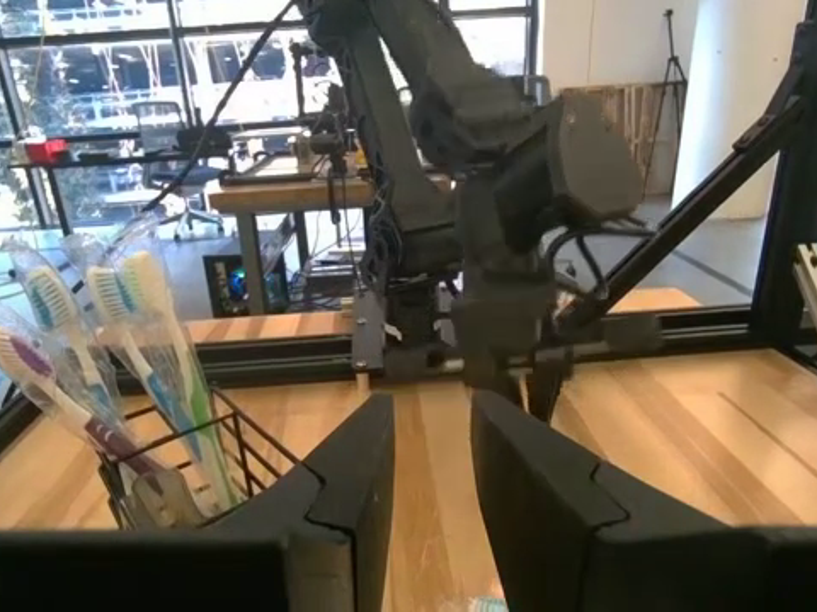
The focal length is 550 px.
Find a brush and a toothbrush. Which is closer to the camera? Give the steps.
Brush: pixel (55, 308), depth ≈ 26.4 cm
Toothbrush: pixel (26, 364), depth ≈ 23.0 cm
Compare the depths: 23.0 < 26.4
Closer: toothbrush
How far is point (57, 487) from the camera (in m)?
0.42
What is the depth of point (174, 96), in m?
3.65
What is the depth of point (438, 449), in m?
0.43
